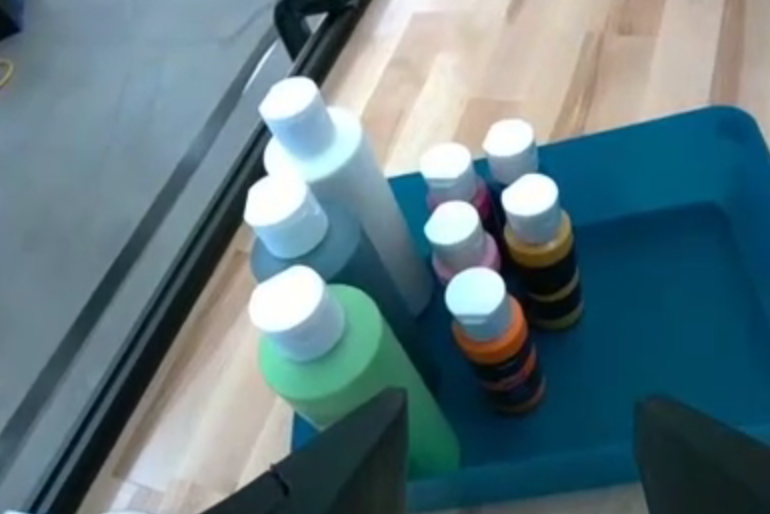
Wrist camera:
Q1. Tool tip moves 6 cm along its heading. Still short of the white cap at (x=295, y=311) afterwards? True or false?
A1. true

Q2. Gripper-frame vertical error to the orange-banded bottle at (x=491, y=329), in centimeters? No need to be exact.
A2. down: 5 cm

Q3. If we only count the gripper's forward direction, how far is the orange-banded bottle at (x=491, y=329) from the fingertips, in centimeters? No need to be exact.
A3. roughly 16 cm

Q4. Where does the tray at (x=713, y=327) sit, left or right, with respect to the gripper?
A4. right

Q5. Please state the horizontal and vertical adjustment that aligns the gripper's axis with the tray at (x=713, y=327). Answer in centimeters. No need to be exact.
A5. right: 13 cm and down: 8 cm

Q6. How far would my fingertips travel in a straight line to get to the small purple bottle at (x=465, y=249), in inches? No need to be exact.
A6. roughly 8 in

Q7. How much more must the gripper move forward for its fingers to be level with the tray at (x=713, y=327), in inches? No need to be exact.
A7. roughly 9 in

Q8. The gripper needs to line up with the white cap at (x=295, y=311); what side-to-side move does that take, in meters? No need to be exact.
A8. left: 0.07 m

